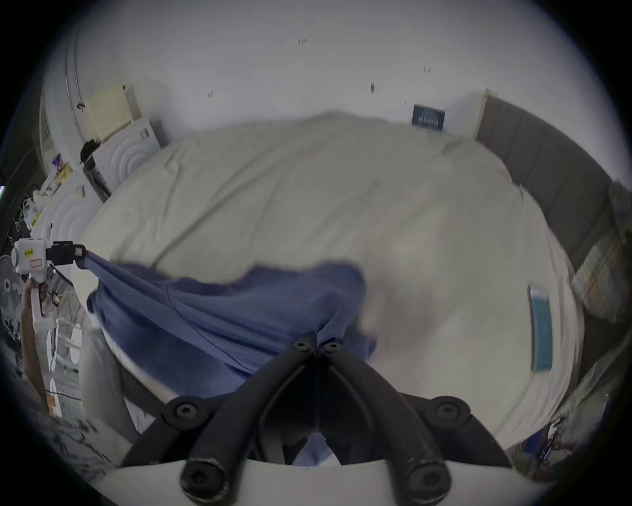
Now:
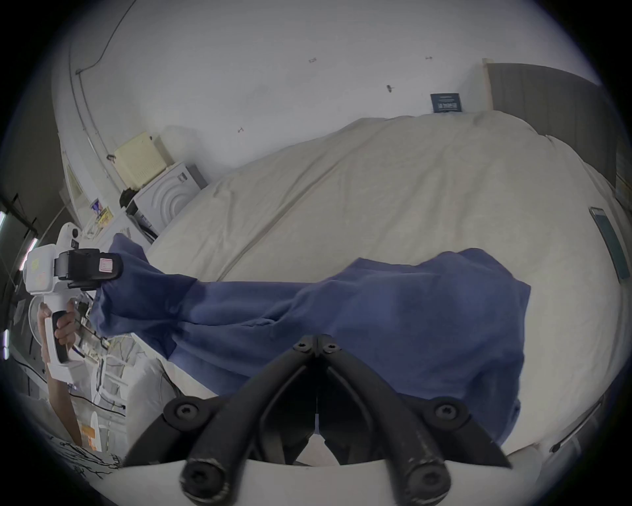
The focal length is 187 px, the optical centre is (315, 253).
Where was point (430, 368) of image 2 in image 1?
hidden
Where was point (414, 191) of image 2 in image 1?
[328, 224]
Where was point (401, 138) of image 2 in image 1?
[354, 149]
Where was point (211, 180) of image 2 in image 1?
[172, 139]
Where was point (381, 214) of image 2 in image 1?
[286, 243]
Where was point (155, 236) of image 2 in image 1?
[108, 194]
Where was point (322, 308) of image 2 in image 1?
[201, 332]
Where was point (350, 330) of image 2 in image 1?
[216, 355]
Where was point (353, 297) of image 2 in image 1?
[222, 331]
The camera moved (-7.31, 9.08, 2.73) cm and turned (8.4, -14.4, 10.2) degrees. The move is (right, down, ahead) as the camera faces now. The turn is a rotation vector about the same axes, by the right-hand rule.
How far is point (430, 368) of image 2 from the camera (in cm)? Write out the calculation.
Match in image 1: hidden, so can't triangulate
Depth by eye ≈ 10.8 cm
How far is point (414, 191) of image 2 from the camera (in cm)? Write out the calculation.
Match in image 1: (328, 224)
Lens distortion: too large to triangulate
Depth by eye ≈ 27.8 cm
